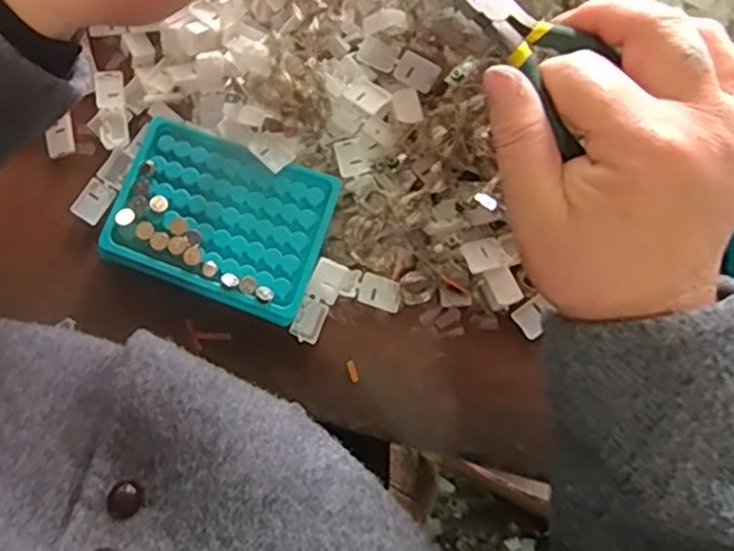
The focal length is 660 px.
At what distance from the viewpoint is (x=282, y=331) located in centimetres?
41.9

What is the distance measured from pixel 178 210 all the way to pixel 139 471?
177 millimetres

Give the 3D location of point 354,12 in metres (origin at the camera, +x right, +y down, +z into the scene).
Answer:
(-0.011, -0.184, 0.449)

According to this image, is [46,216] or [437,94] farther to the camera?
[437,94]

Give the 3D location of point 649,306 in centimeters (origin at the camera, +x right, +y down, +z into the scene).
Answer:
(9.3, 0.9, 25.4)

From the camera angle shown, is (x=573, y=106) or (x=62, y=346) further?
(x=62, y=346)

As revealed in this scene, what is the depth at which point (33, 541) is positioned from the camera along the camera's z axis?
254mm

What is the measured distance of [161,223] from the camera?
1.310ft

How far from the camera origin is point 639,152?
0.767 ft

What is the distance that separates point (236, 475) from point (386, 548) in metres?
0.07

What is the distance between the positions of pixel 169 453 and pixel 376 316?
18.2 cm

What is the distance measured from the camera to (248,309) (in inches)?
15.82

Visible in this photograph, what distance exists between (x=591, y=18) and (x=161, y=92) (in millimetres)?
275

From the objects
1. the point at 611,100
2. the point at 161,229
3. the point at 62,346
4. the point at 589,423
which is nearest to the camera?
the point at 611,100

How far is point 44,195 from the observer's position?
405 millimetres

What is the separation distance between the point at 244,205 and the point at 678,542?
0.27 meters

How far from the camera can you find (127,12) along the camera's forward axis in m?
0.25

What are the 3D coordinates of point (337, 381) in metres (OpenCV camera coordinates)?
(-0.023, 0.064, 0.424)

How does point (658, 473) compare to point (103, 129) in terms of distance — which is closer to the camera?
point (658, 473)

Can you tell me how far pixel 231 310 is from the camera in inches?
16.42

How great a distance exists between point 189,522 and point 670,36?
259 mm

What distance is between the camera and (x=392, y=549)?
263 mm

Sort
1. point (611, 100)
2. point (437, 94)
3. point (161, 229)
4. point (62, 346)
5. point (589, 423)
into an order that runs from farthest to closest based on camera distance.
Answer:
point (437, 94), point (161, 229), point (62, 346), point (589, 423), point (611, 100)
